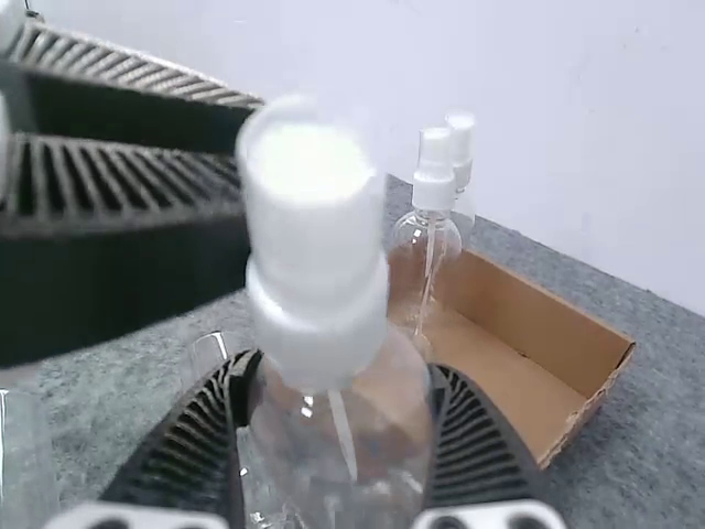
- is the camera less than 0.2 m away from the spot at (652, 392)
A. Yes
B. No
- B
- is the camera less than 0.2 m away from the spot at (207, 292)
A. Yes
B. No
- A
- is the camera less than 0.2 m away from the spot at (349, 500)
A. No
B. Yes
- B
